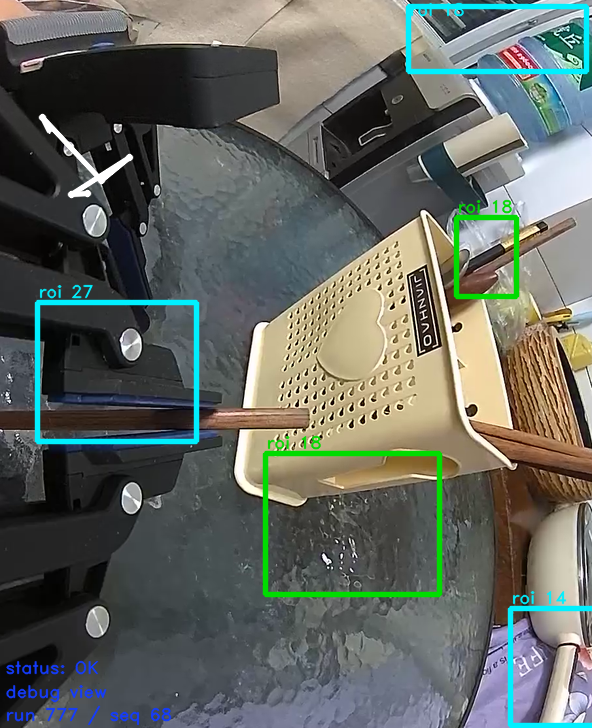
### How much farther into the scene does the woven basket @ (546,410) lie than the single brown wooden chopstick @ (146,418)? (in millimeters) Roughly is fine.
The woven basket @ (546,410) sits 508mm further back.

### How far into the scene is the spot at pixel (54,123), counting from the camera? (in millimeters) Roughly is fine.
Its depth is about 107mm.

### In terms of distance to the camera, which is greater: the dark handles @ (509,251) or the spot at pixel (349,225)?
The spot at pixel (349,225), it's more distant.

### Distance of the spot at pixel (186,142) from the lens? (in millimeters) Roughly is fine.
Close to 345mm.

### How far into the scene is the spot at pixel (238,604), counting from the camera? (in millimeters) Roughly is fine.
Somewhere near 212mm.

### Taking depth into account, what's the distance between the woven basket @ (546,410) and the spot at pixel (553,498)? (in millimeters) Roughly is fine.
I get 212mm.

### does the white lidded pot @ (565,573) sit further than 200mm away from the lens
Yes

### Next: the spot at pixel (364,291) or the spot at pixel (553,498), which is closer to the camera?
The spot at pixel (364,291) sits closer.

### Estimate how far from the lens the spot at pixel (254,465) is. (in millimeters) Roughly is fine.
Somewhere near 242mm.

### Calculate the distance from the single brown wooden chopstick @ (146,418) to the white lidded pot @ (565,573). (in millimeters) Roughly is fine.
roughly 671mm

